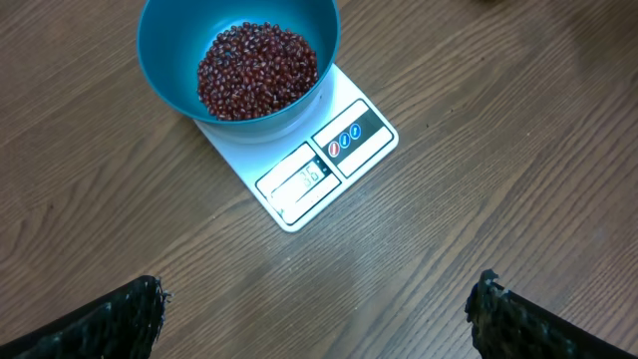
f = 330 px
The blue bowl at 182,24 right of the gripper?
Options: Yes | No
No

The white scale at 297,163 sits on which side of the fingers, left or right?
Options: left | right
left

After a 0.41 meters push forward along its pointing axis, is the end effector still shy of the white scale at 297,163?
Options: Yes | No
No

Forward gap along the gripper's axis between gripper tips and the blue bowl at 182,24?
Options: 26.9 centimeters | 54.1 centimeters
26.9 centimeters

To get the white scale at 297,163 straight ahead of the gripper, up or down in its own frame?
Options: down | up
down

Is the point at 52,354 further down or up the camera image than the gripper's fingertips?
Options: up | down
down

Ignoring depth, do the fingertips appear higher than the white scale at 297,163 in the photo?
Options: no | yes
no

